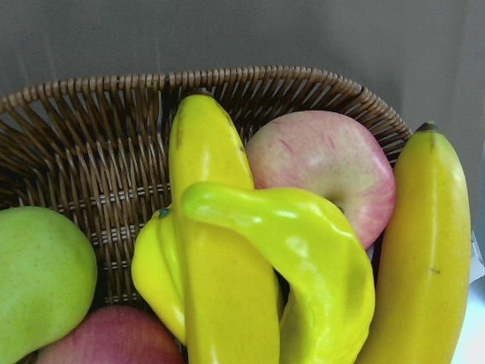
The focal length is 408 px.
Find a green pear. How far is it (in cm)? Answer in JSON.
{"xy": [12, 286], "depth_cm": 17.2}
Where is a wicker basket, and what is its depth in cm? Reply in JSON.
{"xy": [118, 87], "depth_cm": 19.3}
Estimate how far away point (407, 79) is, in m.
0.277
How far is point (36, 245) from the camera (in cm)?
18.4
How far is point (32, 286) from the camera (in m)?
0.177
